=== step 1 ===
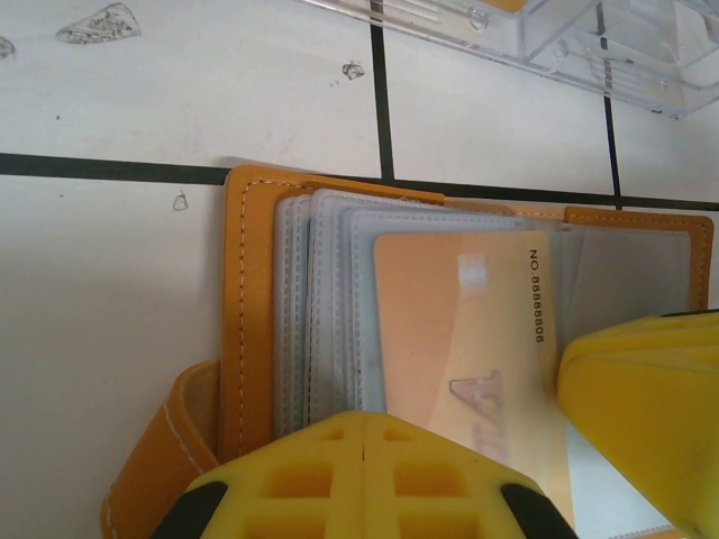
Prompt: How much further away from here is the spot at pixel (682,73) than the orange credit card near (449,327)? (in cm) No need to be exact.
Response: 9 cm.

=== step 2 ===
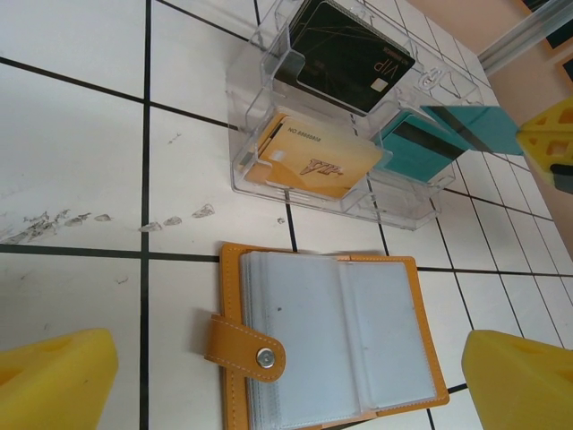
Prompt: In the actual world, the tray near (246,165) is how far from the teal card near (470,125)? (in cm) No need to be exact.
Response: 17 cm.

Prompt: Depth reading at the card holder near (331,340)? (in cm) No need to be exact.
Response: 21 cm.

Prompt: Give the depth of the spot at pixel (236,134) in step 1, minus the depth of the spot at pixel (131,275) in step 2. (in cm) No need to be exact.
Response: -7 cm.

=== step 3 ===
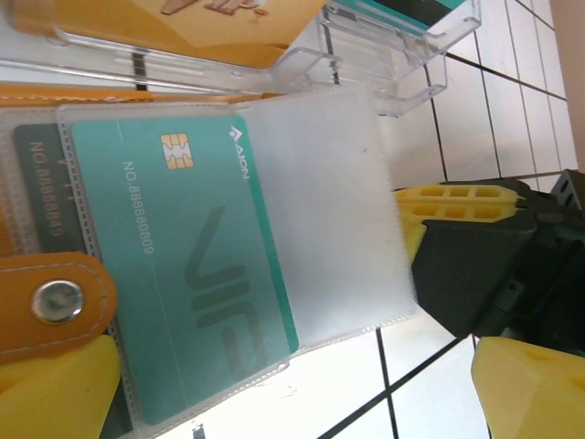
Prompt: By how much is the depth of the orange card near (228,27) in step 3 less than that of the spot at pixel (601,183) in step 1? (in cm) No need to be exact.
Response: 4 cm.

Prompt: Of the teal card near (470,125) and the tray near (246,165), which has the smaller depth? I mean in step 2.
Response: The tray.

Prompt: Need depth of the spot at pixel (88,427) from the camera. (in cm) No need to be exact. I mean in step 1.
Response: 8 cm.

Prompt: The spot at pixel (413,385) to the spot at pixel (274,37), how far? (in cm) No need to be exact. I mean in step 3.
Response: 18 cm.

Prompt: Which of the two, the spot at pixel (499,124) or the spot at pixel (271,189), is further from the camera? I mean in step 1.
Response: The spot at pixel (499,124).

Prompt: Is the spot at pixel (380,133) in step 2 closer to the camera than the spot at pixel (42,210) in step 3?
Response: No.

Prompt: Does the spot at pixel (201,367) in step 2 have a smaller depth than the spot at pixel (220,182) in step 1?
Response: No.

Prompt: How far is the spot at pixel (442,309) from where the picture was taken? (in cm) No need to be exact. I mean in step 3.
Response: 16 cm.

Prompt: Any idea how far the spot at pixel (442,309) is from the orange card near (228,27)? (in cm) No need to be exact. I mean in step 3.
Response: 14 cm.

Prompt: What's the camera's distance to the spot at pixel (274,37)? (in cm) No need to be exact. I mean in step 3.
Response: 13 cm.

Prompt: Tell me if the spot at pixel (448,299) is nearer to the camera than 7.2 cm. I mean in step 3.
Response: No.

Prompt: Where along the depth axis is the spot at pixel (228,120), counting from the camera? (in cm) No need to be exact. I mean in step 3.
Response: 12 cm.

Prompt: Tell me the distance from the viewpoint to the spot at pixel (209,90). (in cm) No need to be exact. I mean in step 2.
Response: 26 cm.

